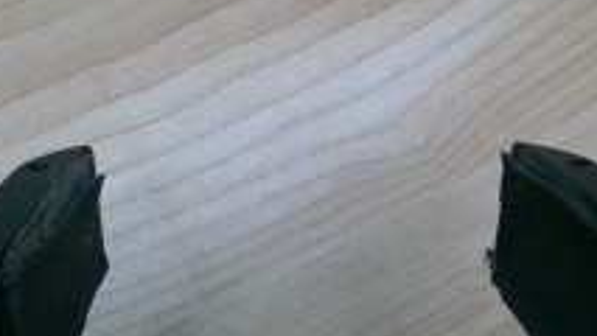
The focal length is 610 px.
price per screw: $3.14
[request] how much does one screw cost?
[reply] $3.14
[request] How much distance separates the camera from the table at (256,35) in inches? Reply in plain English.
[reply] The z-distance from the camera to the table at (256,35) is 6.1 inches.
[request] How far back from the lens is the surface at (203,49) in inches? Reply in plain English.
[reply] Relative to the camera, the surface at (203,49) sits at a depth of 6.0 inches.
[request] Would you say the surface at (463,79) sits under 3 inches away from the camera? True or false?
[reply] False
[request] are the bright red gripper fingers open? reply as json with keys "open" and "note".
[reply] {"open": true, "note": "the fingers are black or very dark, not bright red"}
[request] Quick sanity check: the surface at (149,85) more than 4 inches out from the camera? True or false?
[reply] True
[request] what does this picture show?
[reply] a pale wood-grain surface seen up close, with a dark gripper finger at each side of the view.
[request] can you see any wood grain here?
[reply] yes, you can
